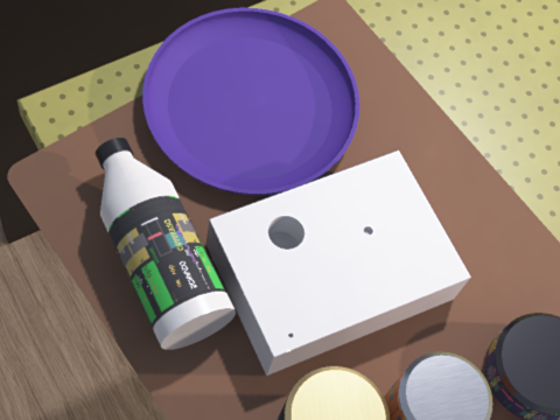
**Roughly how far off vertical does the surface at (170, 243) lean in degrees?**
83 deg.

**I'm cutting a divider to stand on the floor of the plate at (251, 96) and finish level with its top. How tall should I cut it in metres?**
0.016 meters.

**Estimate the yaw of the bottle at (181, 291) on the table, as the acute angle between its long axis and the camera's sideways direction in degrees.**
63 deg.

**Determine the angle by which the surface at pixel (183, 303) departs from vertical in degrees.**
76 deg.

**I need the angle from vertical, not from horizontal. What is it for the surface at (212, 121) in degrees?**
90 deg.

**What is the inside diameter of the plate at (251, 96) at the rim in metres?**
0.190 meters.

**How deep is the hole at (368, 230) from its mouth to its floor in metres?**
0.006 meters.

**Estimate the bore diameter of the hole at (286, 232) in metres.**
0.031 meters.

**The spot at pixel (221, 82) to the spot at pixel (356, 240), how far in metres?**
0.214 meters.

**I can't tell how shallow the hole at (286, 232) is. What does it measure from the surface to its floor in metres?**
0.033 meters.

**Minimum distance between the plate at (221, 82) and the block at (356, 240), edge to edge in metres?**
0.013 meters.

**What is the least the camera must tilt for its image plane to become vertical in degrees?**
63 deg.

